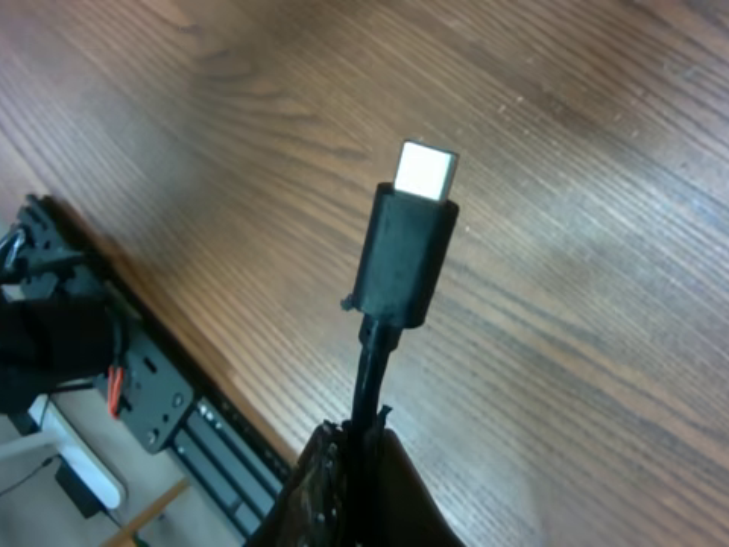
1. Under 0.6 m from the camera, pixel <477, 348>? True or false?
true
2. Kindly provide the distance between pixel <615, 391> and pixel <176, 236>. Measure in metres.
0.324 m
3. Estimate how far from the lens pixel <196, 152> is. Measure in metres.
0.380 m
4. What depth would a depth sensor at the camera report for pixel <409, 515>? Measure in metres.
0.061 m
